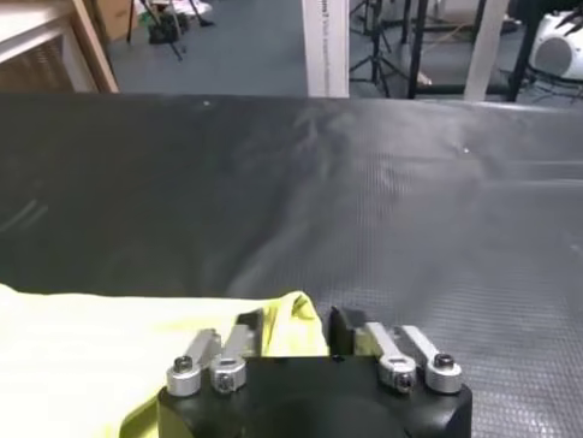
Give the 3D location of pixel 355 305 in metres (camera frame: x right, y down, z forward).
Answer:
(0.038, 0.052, 0.239)

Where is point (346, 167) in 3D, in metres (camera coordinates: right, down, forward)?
(0.048, -0.044, 0.347)

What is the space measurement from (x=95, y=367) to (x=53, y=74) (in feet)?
3.948

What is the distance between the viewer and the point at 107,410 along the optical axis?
22.6 centimetres

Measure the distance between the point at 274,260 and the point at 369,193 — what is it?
101mm

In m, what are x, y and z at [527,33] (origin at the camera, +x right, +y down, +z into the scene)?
(1.129, -0.889, 1.925)

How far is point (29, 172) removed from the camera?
379 mm

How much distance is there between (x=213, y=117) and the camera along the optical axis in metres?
0.437

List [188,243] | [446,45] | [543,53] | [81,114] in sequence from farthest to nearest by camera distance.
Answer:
[446,45], [543,53], [81,114], [188,243]

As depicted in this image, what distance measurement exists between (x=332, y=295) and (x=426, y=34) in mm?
3254

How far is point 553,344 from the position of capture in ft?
0.692

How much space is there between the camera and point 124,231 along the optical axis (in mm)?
303

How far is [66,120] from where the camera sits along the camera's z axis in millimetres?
459

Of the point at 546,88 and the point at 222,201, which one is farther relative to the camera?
the point at 546,88

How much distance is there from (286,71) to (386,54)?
680mm

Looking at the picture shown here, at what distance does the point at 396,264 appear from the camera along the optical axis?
0.261 meters

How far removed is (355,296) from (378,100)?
26.8 centimetres

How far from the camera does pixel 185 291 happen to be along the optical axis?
0.835 ft

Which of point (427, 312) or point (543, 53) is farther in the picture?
point (543, 53)

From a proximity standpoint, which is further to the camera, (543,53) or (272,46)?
(272,46)

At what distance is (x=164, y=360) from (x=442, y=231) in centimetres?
20.5

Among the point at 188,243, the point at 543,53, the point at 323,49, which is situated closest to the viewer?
the point at 188,243

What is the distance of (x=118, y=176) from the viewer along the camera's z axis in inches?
14.27
